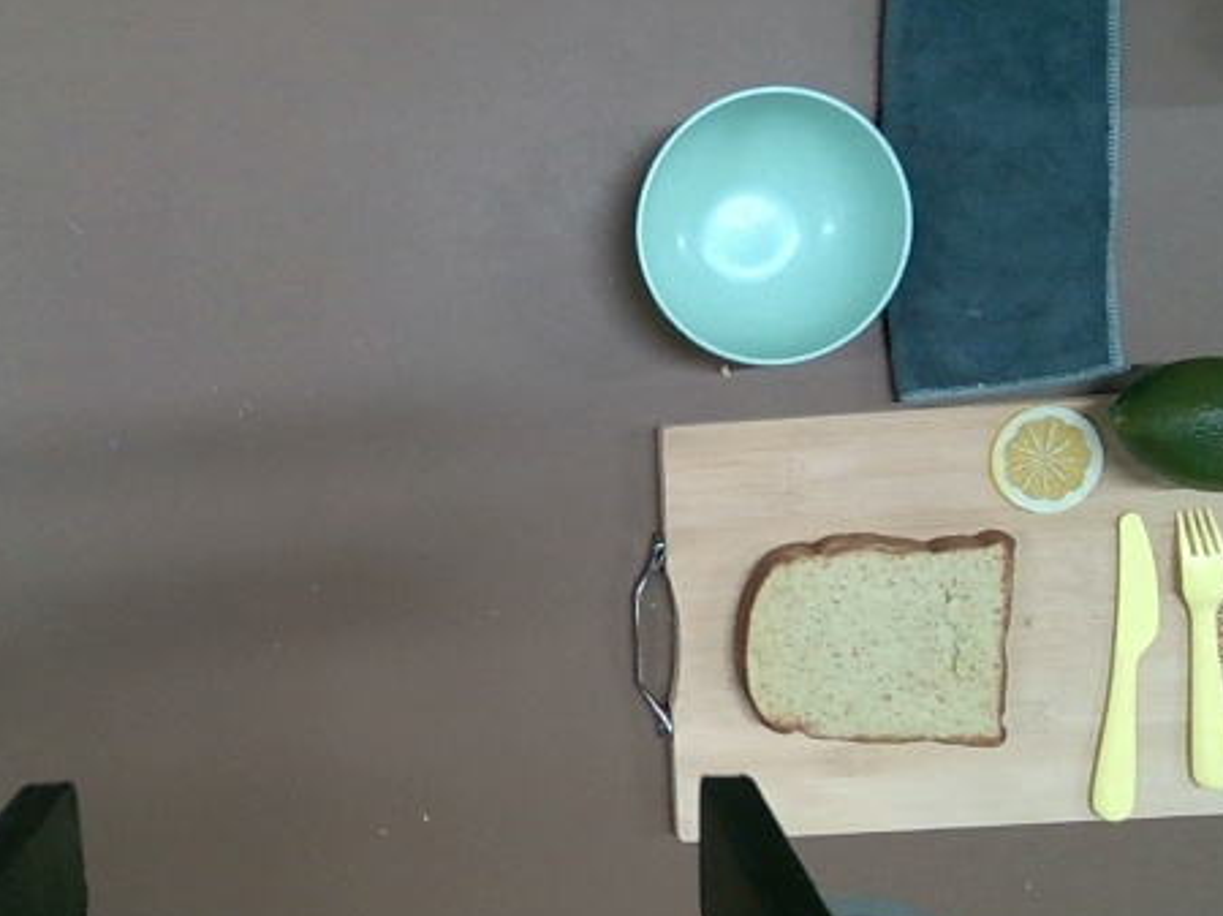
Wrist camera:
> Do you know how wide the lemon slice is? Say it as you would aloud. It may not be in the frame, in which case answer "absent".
Two inches.
